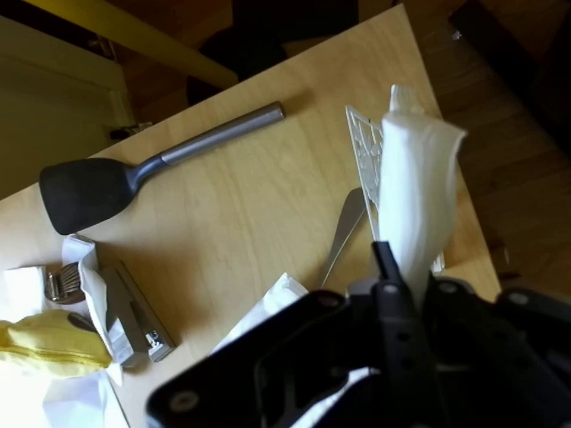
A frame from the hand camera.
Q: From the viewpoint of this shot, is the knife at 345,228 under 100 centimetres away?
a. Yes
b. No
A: a. Yes
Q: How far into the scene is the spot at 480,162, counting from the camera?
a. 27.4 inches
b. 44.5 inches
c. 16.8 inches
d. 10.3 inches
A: b. 44.5 inches
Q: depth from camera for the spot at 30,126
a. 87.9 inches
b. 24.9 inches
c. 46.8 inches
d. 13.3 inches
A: c. 46.8 inches
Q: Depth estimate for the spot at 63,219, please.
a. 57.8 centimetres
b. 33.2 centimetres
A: a. 57.8 centimetres
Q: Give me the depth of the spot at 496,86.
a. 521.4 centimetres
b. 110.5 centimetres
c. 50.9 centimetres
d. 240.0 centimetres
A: b. 110.5 centimetres
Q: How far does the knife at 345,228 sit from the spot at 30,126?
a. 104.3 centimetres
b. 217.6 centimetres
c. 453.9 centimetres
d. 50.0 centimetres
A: a. 104.3 centimetres
